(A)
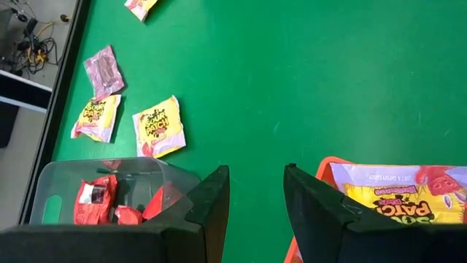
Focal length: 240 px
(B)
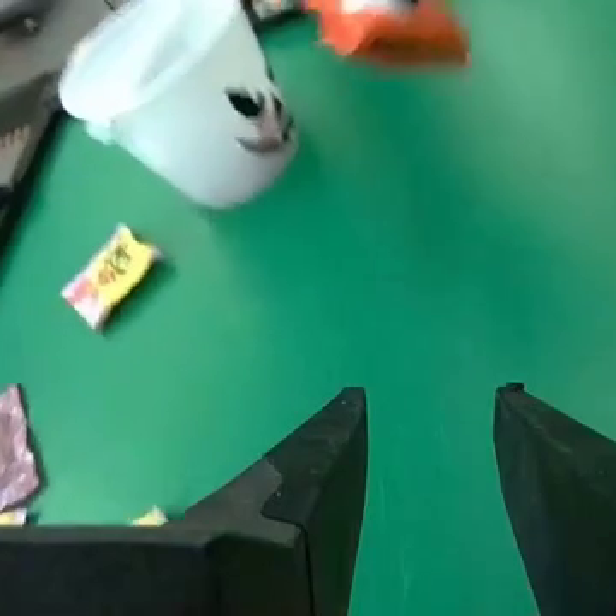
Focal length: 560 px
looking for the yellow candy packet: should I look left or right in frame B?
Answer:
left
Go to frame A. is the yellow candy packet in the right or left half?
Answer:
left
